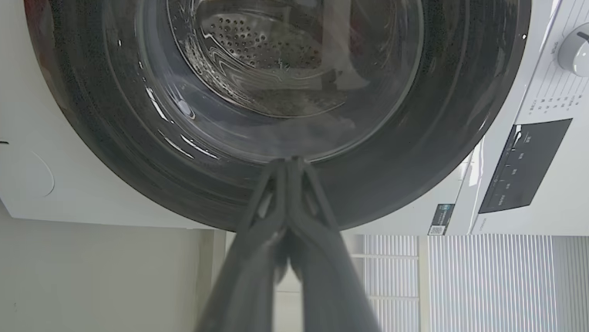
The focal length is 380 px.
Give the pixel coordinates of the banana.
not visible
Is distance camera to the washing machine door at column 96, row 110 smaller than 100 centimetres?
yes
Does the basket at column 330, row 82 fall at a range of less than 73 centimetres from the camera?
not found
